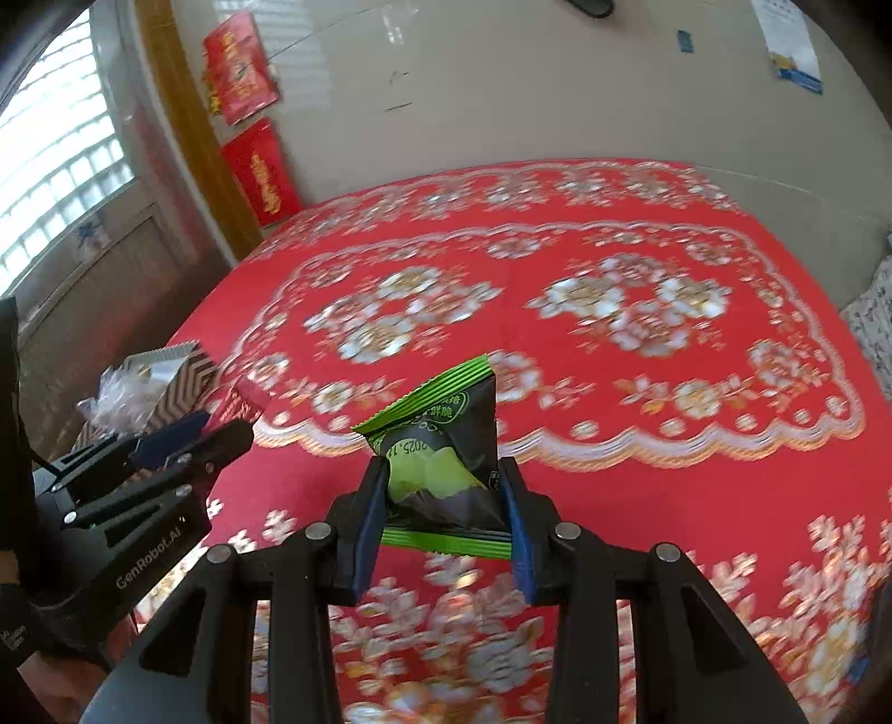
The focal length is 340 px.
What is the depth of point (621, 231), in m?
0.295
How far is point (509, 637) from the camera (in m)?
0.110
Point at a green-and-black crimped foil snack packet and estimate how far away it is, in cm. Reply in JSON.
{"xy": [435, 436], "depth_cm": 10.5}
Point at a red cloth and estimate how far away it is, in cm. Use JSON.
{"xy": [686, 390], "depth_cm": 16.4}
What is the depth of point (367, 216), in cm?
48.0
